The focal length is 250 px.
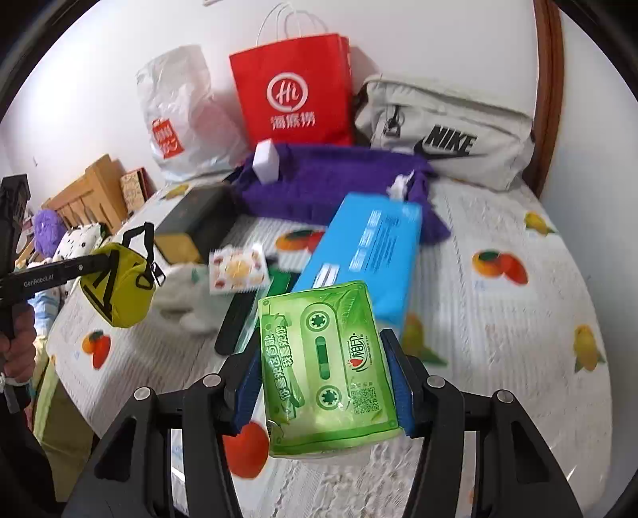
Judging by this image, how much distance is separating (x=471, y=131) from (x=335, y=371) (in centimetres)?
44.5

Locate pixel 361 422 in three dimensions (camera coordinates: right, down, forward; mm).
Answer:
(14, 55, 76)

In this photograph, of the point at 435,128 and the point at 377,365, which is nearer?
the point at 377,365

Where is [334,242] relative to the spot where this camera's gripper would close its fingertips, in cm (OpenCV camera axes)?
(0.8, -6.2, 8.7)

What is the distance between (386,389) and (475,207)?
0.363 m

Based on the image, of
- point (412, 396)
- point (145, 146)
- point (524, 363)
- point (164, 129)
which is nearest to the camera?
point (412, 396)

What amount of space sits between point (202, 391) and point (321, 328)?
0.176 feet

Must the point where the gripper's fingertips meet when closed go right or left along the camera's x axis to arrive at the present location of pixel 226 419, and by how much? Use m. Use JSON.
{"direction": "left", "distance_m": 0.031}

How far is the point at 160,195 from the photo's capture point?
1.627 ft

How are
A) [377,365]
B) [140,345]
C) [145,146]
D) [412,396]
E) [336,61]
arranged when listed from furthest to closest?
[145,146] > [336,61] > [140,345] > [377,365] > [412,396]

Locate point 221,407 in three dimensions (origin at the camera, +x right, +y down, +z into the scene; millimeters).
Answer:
(-34, 45, 66)

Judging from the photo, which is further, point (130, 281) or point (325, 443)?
point (130, 281)

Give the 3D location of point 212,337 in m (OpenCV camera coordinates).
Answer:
(-0.114, 0.068, 0.226)

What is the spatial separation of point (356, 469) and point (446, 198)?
14.98 inches

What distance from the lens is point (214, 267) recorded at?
0.836 feet

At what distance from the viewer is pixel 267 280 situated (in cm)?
25.5

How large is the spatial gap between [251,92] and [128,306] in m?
0.464

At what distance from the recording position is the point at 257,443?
15.4 cm

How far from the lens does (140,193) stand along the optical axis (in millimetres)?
716

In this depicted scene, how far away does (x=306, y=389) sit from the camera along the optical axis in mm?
86

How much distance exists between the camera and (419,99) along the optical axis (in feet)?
1.084

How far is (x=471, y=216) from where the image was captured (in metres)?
0.317

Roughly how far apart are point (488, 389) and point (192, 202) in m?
0.405

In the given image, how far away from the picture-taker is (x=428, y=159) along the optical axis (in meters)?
0.383

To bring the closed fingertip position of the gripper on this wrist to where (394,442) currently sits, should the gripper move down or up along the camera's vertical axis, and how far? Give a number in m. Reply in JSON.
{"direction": "down", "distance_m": 0.092}

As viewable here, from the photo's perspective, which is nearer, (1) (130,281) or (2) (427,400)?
(2) (427,400)

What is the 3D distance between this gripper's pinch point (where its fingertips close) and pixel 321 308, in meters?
0.031
